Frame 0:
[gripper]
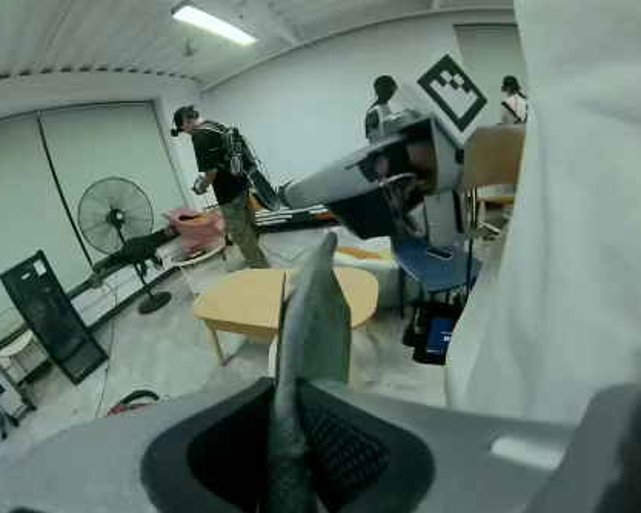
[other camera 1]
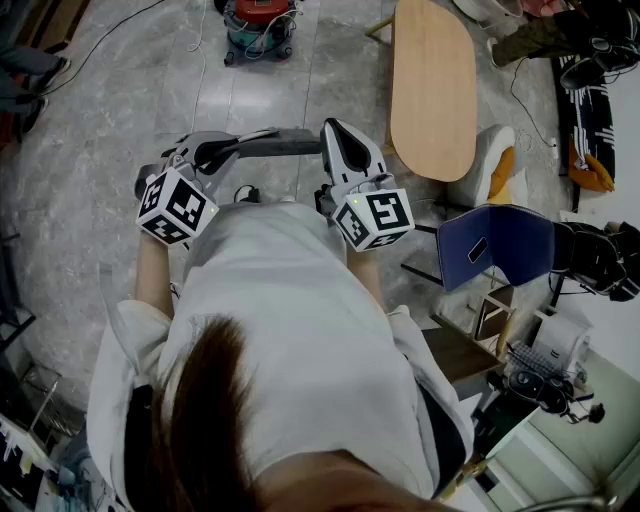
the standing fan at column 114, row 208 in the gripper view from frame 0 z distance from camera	1.8 m.
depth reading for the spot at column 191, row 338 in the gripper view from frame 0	1.6 m.
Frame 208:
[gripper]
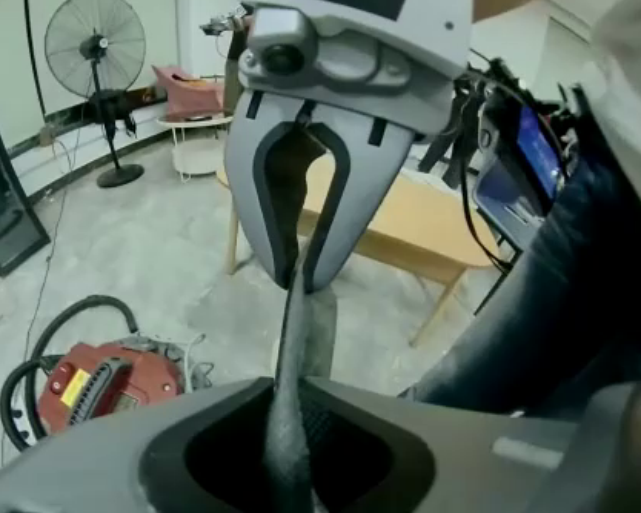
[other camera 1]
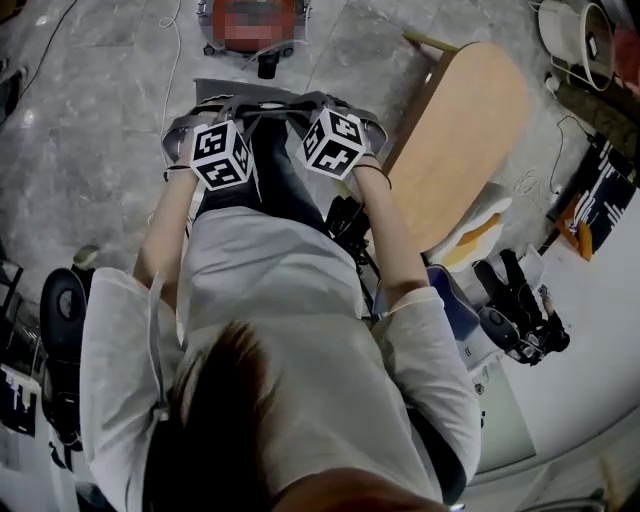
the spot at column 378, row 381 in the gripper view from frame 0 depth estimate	1.1 m.
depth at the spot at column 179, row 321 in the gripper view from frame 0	1.8 m.
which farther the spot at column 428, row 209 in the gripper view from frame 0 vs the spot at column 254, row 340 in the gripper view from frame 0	The spot at column 254, row 340 in the gripper view from frame 0.
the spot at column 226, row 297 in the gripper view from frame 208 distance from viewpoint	0.9 m.
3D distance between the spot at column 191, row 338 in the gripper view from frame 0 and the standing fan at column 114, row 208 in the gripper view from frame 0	1.6 m.
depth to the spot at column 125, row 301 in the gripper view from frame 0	2.2 m.
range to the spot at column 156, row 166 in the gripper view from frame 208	1.7 m.
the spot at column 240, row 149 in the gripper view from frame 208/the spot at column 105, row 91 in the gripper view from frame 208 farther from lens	The spot at column 105, row 91 in the gripper view from frame 208.
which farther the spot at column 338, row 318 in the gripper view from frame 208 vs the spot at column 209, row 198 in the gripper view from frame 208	The spot at column 209, row 198 in the gripper view from frame 208.
